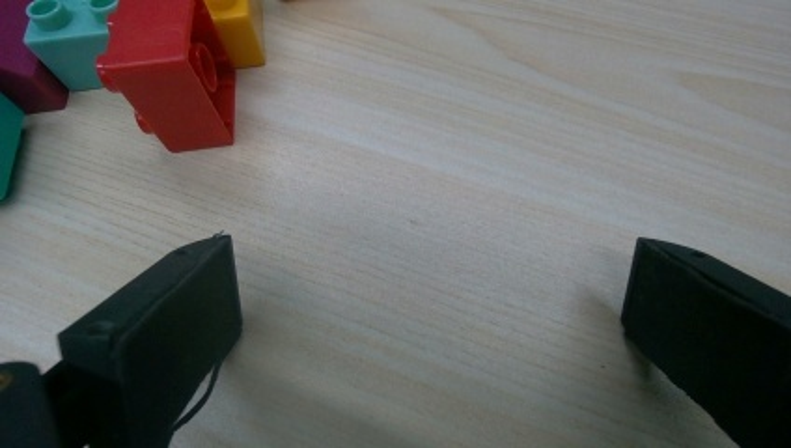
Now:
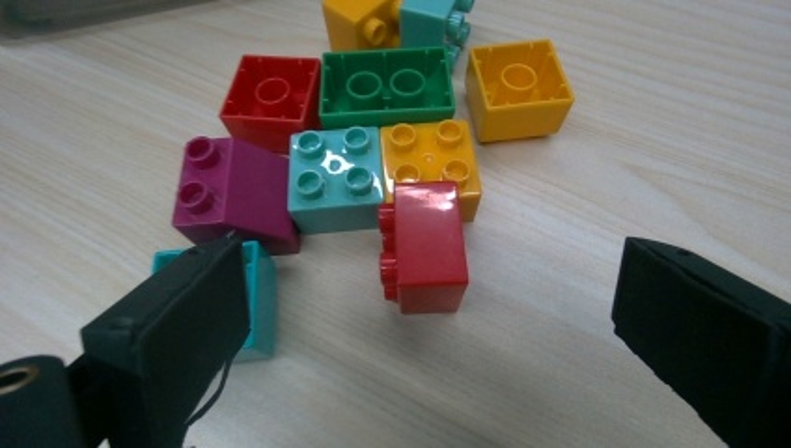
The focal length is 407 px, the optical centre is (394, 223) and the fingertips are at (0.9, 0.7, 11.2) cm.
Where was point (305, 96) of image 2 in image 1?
out of view
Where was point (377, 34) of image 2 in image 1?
out of view
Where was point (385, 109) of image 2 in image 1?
out of view
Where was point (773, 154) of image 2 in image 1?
out of view
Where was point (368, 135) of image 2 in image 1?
out of view
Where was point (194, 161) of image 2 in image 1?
out of view
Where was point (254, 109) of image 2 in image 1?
out of view
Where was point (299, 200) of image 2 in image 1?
[38, 32]
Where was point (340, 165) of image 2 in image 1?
out of view
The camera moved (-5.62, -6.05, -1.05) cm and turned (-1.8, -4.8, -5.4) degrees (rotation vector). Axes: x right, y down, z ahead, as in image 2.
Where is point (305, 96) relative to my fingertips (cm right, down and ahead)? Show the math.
In image 1: out of view, so can't triangulate
Depth ≈ 16.0 cm
Right of the camera = (x − centre x) × depth / focal length = (305 − 394) × 16.0 / 407 = -3.5 cm
Down from the camera = (y − centre y) × depth / focal length = (96 − 223) × 16.0 / 407 = -5.0 cm
Offset = (right, down, depth) − fingertips = (-3.5, -5.0, 16.0) − (0.9, 0.7, 11.2) = (-4.4, -5.7, 4.8) cm
Between the fingers? no
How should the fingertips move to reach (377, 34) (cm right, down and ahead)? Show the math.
In image 1: out of view, so can't triangulate
Depth ≈ 16.2 cm
Right of the camera = (x − centre x) × depth / focal length = (377 − 394) × 16.2 / 407 = -0.7 cm
Down from the camera = (y − centre y) × depth / focal length = (34 − 223) × 16.2 / 407 = -7.5 cm
Offset = (right, down, depth) − fingertips = (-0.7, -7.5, 16.2) − (0.9, 0.7, 11.2) = (-1.6, -8.2, 5.0) cm
Between the fingers? no
